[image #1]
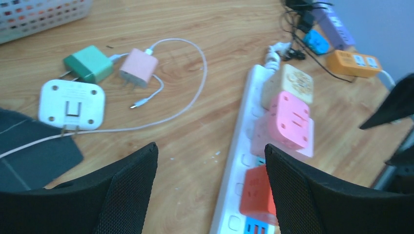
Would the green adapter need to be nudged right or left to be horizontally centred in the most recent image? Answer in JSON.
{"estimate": "right"}

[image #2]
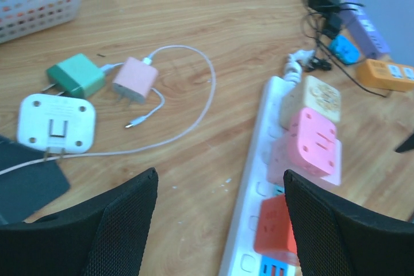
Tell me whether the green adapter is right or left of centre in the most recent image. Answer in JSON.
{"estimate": "left"}

